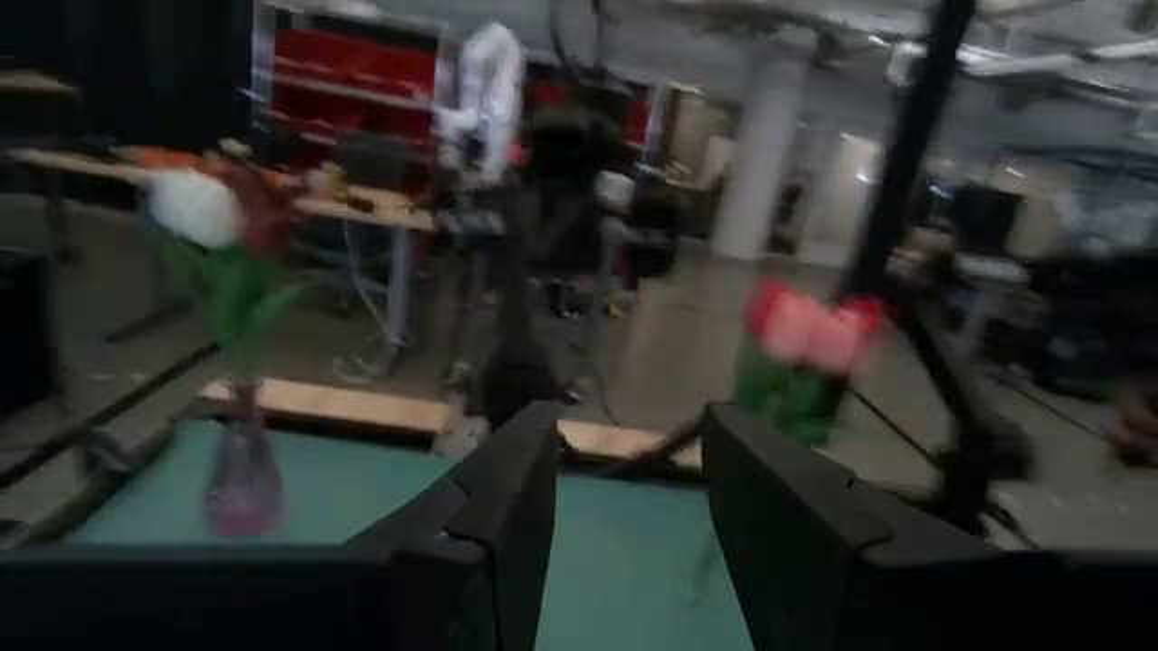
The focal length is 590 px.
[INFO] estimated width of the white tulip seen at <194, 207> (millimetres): 46
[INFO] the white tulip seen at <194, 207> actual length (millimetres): 70
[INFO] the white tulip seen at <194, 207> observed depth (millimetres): 405
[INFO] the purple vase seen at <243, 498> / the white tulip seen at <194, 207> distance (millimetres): 274
